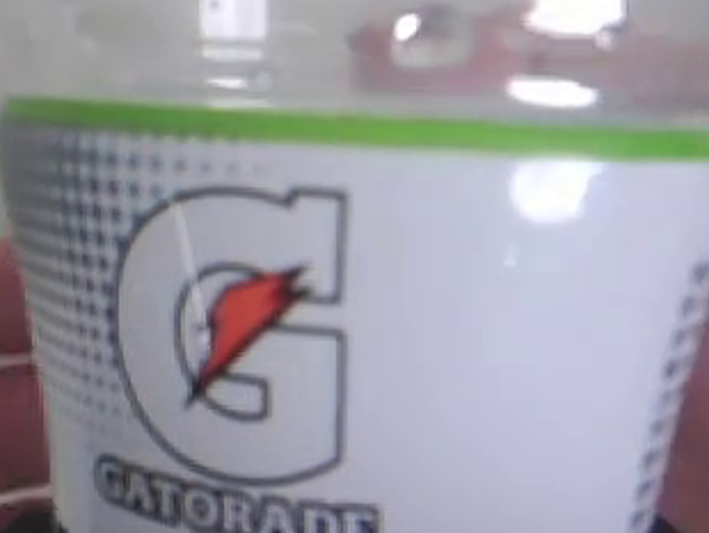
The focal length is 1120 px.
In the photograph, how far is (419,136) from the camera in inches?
2.98

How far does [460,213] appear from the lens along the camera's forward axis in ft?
0.253

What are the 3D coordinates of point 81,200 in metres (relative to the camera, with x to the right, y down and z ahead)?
(-0.020, -0.005, 0.084)

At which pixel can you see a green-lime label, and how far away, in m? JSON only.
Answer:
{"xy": [360, 467], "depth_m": 0.080}

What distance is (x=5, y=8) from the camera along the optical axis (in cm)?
29.1

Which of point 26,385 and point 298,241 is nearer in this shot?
point 298,241

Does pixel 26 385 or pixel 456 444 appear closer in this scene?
pixel 456 444

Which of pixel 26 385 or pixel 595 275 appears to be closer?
pixel 595 275

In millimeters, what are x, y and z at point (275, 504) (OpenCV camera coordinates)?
(-6, 17, 81)

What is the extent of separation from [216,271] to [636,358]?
0.106ft

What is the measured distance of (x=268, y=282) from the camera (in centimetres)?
7.9

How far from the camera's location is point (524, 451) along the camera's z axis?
8.3 cm

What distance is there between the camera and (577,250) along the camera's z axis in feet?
0.262

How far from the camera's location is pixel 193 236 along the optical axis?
8.0 cm

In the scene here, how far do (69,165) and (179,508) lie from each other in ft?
0.089

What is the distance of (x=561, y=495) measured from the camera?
85 mm
